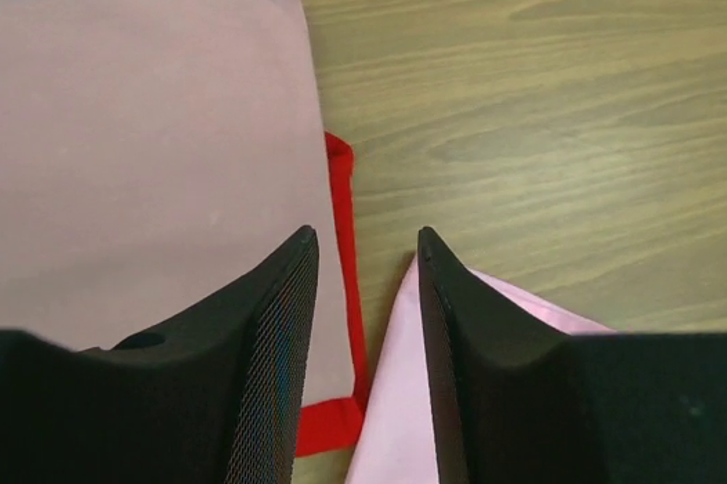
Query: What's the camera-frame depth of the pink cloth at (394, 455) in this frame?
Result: 28.2 cm
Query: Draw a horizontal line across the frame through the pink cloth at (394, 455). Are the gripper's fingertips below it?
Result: no
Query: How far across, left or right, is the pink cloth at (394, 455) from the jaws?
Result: right by 1.0 cm
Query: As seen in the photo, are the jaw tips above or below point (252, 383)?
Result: above
